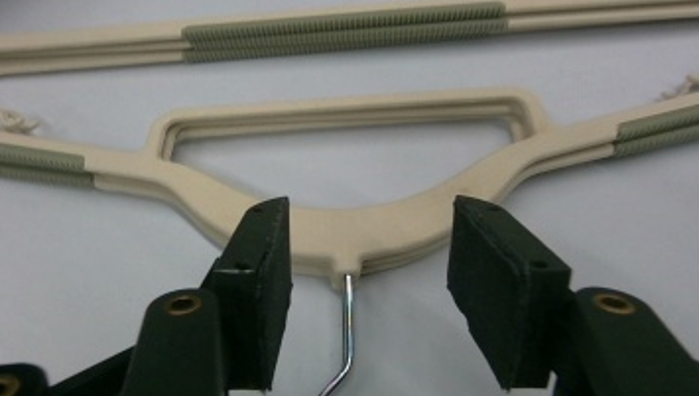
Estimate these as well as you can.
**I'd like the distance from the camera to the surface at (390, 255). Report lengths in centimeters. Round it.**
About 15 cm.

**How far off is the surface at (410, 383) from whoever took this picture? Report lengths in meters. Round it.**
About 0.13 m.

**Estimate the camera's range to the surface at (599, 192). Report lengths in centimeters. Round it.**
About 16 cm.

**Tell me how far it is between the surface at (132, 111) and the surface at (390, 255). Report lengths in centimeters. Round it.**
About 14 cm.

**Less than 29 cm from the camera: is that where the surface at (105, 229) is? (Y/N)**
Y.

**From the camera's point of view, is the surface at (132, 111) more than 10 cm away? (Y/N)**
Y.

